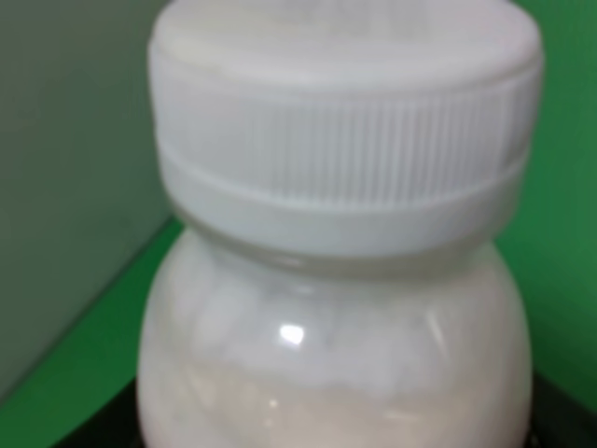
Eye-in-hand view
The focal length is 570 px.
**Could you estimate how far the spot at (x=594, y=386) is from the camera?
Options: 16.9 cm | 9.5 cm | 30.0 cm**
16.9 cm

